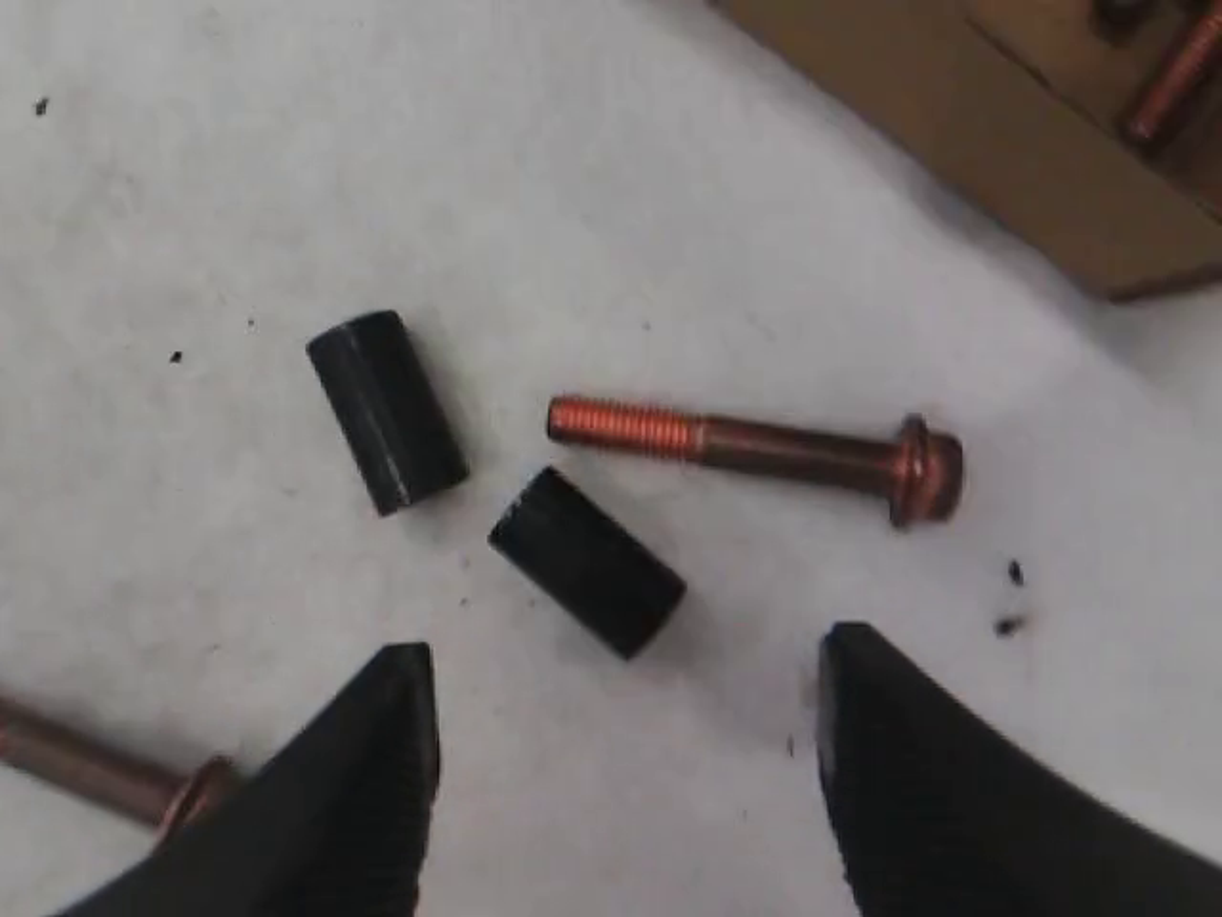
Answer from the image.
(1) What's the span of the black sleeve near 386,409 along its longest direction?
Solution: ~3.1 cm
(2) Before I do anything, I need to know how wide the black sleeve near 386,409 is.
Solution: ~1.6 cm
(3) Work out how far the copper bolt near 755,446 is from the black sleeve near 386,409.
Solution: ~6.2 cm
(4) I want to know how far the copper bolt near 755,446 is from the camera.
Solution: ~15.9 cm
